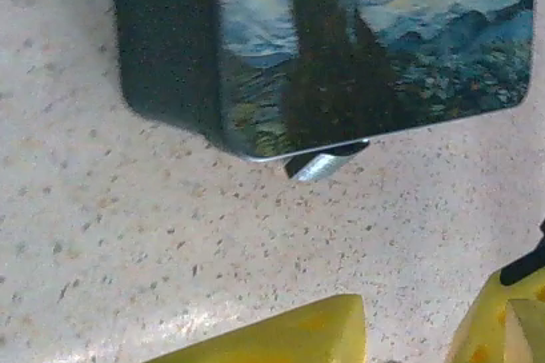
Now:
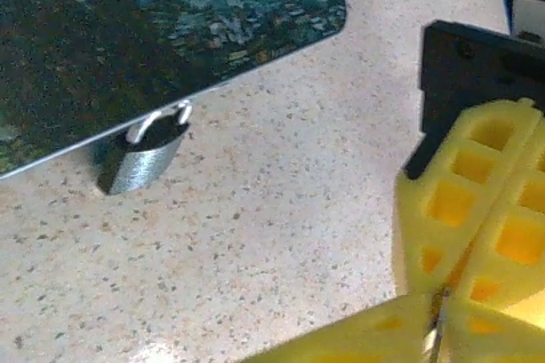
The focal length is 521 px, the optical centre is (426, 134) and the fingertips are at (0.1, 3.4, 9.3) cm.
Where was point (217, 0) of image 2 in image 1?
[438, 59]
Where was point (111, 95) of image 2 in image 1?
[345, 118]
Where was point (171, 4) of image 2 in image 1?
[406, 56]
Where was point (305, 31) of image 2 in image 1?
[491, 99]
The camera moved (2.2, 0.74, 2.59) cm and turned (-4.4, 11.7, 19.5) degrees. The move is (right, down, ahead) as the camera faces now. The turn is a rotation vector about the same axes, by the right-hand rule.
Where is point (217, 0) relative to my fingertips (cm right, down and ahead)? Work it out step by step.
Match in image 1: (438, 59)
Lens distortion: small
With the camera's turn undone = (438, 59) rotated by (4.4, -11.7, -19.5) degrees = (298, 35)
Parallax in x = 298 - 217 = 81 px
Pixels from centre = 298 - 426 = -128 px
Depth = (focal length · move right - pixels from centre · move ahead) / parallax = (521 · 2.2 - (-128) · 2.59) / 81 = (1146.2 - (-331.52)) / 81 = 1477.72 / 81 = 18.2 cm
Right of the camera = (x - centre x) · depth / focal length = (217 - 426) · 18.2 / 521 = -7.3 cm
Down from the camera = (y - centre y) · depth / focal length = (0 - 134) · 18.2 / 521 = -4.7 cm
Offset = (right, down, depth) - fingertips = (-7.3, -4.7, 18.2) - (0.1, 3.4, 9.3) = (-7.4, -8.1, 8.9) cm
Would closing now pinch that exact spot? no
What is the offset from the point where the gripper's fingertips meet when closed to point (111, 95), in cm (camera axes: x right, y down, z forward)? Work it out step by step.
Match in image 1: (345, 118)
Lens distortion: small
With the camera's turn undone = (345, 118) rotated by (4.4, -11.7, -19.5) degrees = (225, 125)
Parallax in x = 225 - 111 = 114 px
Pixels from centre = 225 - 426 = -201 px
Depth = (focal length · move right - pixels from centre · move ahead) / parallax = (521 · 2.2 - (-201) · 2.59) / 114 = (1146.2 - (-520.59)) / 114 = 1666.79 / 114 = 14.6 cm
Right of the camera = (x - centre x) · depth / focal length = (111 - 426) · 14.6 / 521 = -8.8 cm
Down from the camera = (y - centre y) · depth / focal length = (95 - 134) · 14.6 / 521 = -1.1 cm
Offset = (right, down, depth) - fingertips = (-8.8, -1.1, 14.6) - (0.1, 3.4, 9.3) = (-8.9, -4.5, 5.3) cm
Would closing now pinch that exact spot? no
